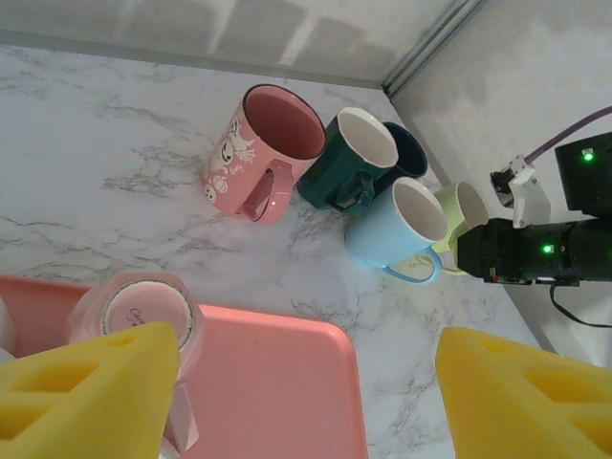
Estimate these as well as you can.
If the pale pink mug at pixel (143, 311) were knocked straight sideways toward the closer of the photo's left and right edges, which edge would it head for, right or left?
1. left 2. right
1
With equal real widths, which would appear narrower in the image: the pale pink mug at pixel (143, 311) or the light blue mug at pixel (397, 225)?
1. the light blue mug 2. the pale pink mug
1
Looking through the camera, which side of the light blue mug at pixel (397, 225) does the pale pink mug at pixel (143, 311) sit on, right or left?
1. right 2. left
2
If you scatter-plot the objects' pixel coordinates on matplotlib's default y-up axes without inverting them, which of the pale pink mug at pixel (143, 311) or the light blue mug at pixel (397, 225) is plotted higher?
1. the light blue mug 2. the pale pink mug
2
